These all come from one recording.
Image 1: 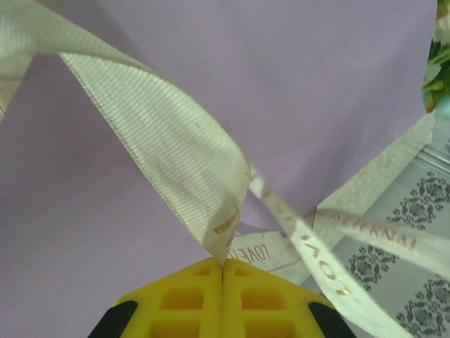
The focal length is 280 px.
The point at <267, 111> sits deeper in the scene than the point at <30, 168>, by 0.058 metres.
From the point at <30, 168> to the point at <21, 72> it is 0.040 metres.
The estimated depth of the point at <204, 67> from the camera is 0.137 metres.
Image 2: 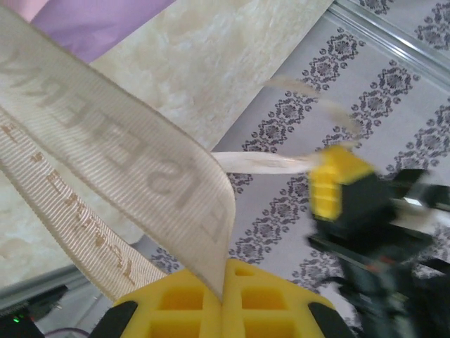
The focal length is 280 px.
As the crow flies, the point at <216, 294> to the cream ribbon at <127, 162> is 0.038 metres.
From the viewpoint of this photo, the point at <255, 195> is 0.628 metres away.
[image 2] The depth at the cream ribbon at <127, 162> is 0.066 metres.
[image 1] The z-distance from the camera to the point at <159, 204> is 0.170 metres.
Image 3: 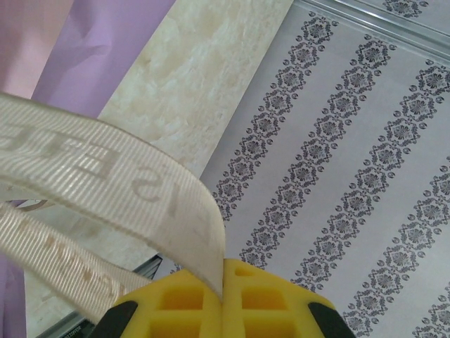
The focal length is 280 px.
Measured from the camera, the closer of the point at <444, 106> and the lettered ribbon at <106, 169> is the lettered ribbon at <106, 169>.
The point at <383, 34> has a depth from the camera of 0.582 metres.
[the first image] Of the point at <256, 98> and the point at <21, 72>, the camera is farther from the point at <256, 98>.
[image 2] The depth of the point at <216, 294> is 0.065 metres.
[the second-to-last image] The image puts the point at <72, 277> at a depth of 0.476 metres.
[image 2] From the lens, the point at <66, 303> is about 0.534 metres away.
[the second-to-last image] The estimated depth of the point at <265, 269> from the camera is 0.612 metres.
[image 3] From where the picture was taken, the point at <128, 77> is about 0.252 metres away.
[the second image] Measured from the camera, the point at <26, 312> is 0.402 metres away.
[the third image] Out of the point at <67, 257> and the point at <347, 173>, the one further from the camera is the point at <347, 173>.
